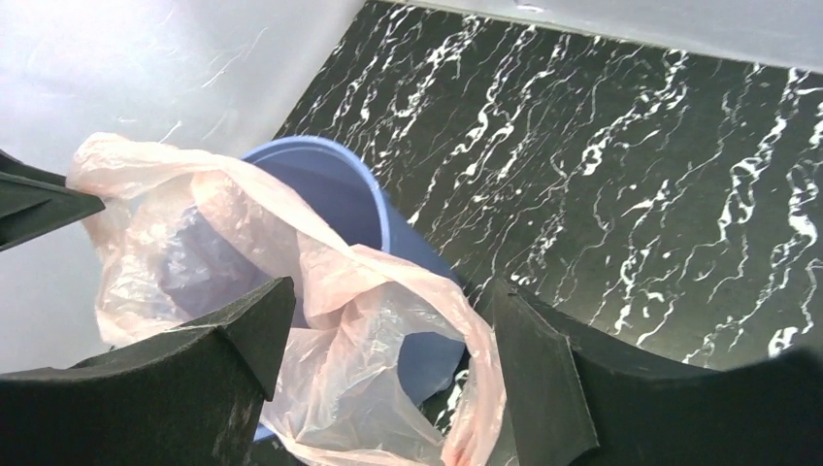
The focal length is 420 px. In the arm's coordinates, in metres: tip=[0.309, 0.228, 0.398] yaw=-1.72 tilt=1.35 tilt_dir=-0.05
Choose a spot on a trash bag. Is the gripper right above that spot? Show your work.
Trash bag: pixel (344, 417)
Going straight down, the gripper lands at: (463, 333)
Error right in the image: about -0.073 m
Error up in the image: about -0.037 m
Image right, in the arm's axes = (cos(yaw), sin(yaw)) = (cos(-1.72), sin(-1.72)) = (-0.149, -0.989)
Image up, in the arm's axes = (-sin(yaw), cos(yaw)) = (0.989, -0.149)
Move = error right * image right + error up * image up = -0.073 * (-0.149, -0.989) + (-0.037) * (0.989, -0.149) = (-0.026, 0.078) m
New position = tip + move = (0.309, 0.228) + (-0.026, 0.078) = (0.283, 0.306) m
Length of the move = sqrt((-0.026)^2 + 0.078^2) = 0.082 m
Lined up (within 0.02 m)? 0.082 >= 0.02, so no
